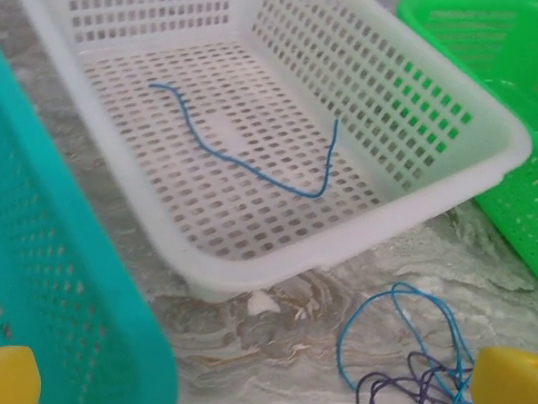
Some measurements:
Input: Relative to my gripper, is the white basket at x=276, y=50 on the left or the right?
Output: right
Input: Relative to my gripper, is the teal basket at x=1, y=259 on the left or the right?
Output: left
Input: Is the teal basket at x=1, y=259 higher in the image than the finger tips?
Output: yes
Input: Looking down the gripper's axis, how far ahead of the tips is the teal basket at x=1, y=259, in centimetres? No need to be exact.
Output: 16cm
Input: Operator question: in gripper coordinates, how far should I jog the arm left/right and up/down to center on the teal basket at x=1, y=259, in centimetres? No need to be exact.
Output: left by 15cm / down by 7cm
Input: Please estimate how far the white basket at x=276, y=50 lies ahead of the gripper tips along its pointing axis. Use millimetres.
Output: 407mm
